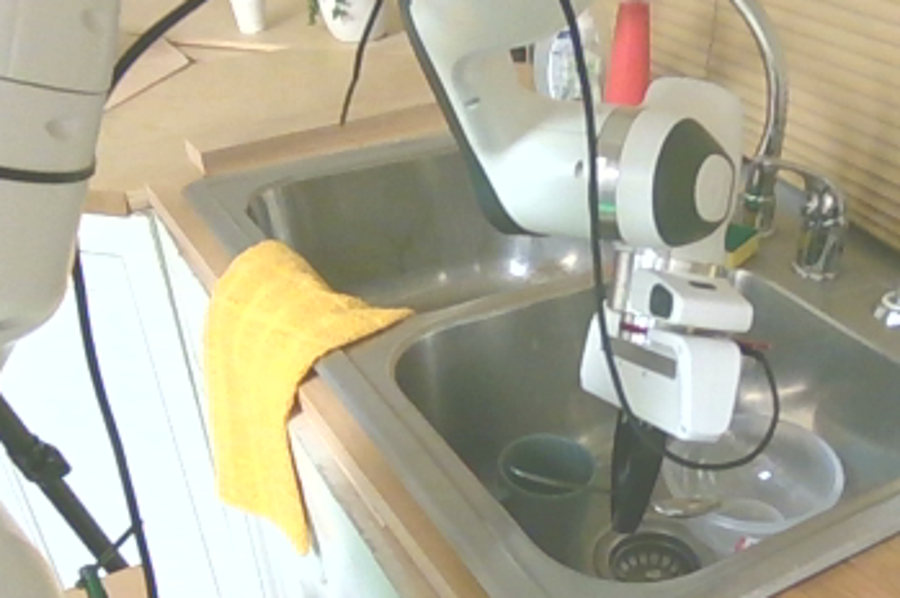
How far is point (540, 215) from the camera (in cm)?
70.0
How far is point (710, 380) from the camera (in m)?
0.72
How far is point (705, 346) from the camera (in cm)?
71.6
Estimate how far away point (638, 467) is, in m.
0.80
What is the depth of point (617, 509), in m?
0.82
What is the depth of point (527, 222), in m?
0.71
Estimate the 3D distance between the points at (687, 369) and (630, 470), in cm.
12.6
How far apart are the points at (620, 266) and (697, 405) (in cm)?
13.1
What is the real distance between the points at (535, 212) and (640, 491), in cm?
24.4
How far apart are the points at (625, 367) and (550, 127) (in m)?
0.21
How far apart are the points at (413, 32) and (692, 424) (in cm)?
31.7
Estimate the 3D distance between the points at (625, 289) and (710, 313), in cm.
7.9
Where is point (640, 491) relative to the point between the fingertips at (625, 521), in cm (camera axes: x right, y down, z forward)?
1.1, -2.7, -1.9
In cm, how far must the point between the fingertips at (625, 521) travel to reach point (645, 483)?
4.1
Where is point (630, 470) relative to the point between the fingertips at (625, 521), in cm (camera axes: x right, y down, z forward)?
0.2, -4.3, -2.6
